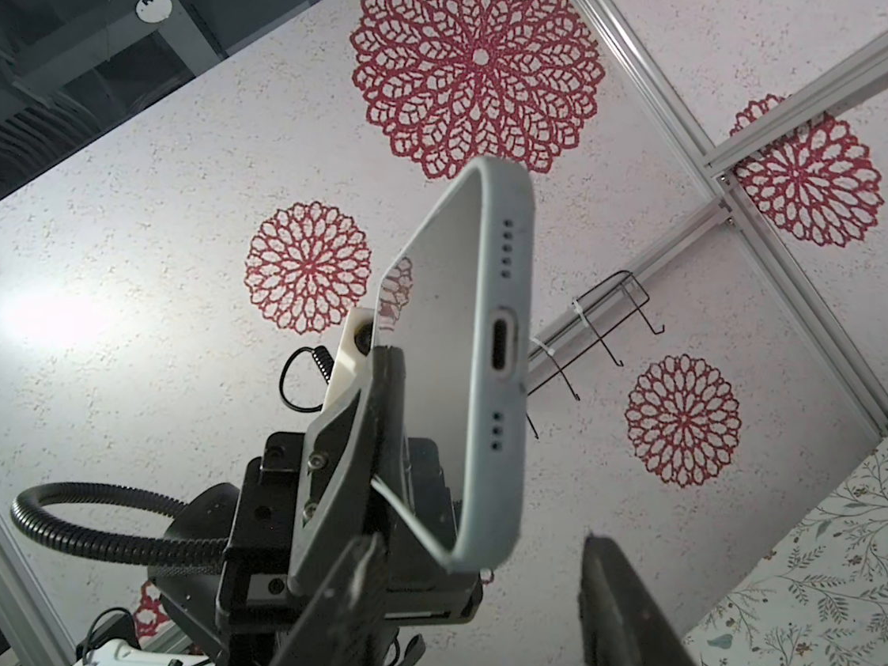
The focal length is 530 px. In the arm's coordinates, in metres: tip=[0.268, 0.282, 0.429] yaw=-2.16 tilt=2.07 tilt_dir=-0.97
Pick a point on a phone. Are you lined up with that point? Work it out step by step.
Phone: at (470, 444)
Spot straight below the gripper: (479, 567)
Offset right in the image ≈ 0.010 m
Offset up in the image ≈ -0.010 m, after correcting for the viewing angle (in raw pixels, the point is above the landing spot)
Image right, in the arm's axes = (cos(yaw), sin(yaw)) = (cos(-2.16), sin(-2.16)) = (-0.556, -0.831)
Image up, in the arm's axes = (-sin(yaw), cos(yaw)) = (0.831, -0.556)
Move = offset right × image right + offset up × image up = 0.010 × (-0.556, -0.831) + (-0.010) × (0.831, -0.556) = (-0.014, -0.003) m
New position = tip + move = (0.268, 0.282) + (-0.014, -0.003) = (0.254, 0.279) m
Length of the move = √((-0.014)² + (-0.003)²) = 0.014 m
Lined up (within 0.02 m)? 0.014 < 0.02, so yes
